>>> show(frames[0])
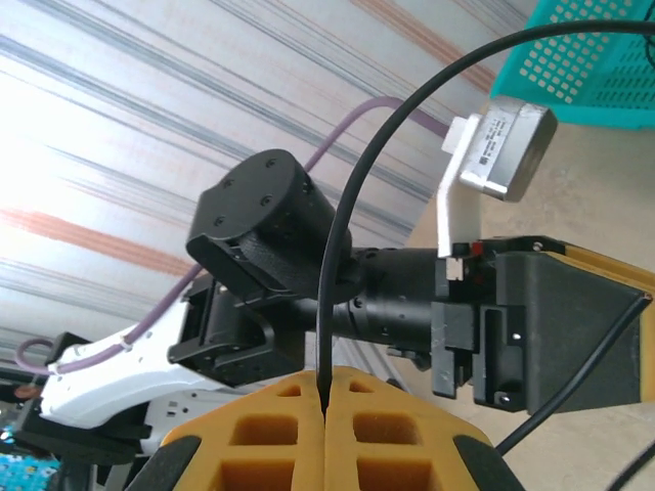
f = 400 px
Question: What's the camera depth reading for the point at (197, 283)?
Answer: 0.296 meters or so.

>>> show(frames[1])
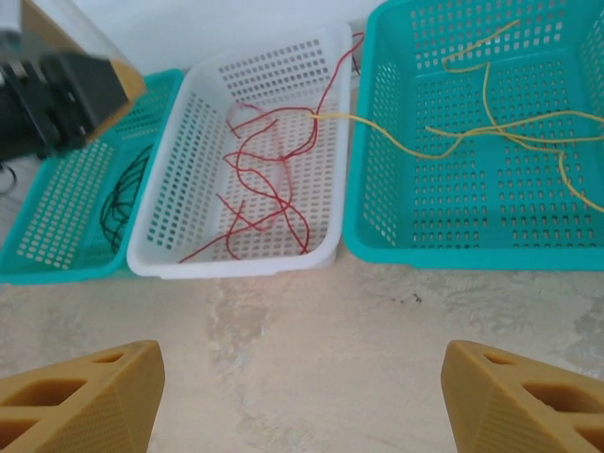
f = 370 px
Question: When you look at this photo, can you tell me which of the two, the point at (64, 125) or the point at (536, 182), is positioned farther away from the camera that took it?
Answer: The farther one is the point at (536, 182).

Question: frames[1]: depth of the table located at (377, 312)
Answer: Its depth is about 0.401 meters.

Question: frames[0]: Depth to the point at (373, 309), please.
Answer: It's 0.210 meters away.

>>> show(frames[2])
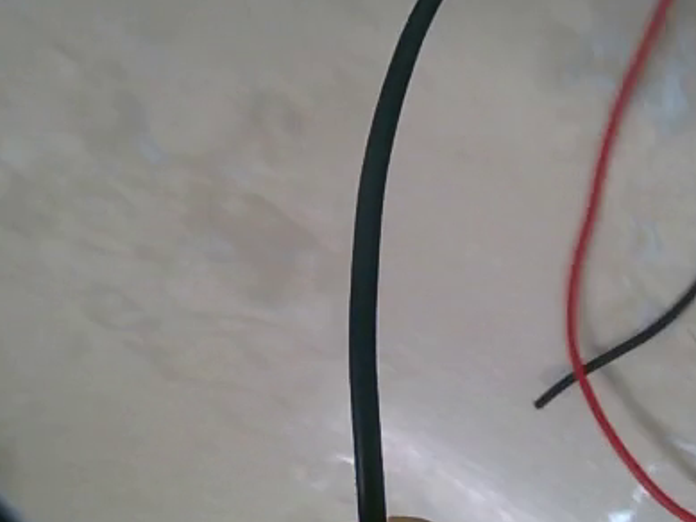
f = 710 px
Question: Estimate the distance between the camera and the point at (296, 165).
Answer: Depth: 0.285 meters.

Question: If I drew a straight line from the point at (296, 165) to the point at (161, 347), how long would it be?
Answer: Approximately 0.108 meters.

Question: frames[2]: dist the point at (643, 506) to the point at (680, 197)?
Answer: roughly 0.097 meters

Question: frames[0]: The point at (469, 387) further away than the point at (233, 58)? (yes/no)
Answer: no

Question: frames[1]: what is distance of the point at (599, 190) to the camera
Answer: About 0.361 meters from the camera.

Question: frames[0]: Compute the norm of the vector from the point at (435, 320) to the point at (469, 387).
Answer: About 0.377 meters apart.

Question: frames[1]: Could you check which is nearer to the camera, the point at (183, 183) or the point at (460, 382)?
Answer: That's the point at (460, 382).

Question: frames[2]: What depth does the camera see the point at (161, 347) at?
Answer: 0.323 meters.

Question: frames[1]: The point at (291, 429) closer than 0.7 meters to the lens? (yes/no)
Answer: yes

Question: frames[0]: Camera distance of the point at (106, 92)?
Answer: Roughly 0.573 meters from the viewpoint.

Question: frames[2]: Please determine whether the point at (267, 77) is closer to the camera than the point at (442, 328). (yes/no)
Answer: no

